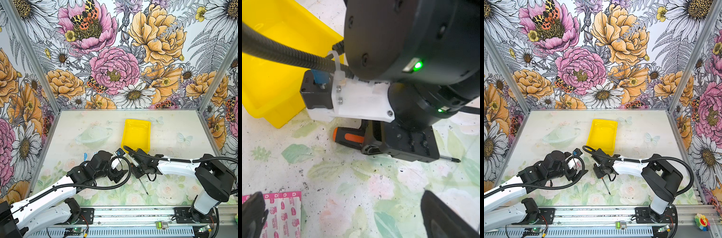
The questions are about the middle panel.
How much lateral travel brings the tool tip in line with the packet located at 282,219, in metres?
Looks like 0.086 m to the left.
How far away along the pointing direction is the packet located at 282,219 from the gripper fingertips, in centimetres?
The packet located at 282,219: 7.7 cm.
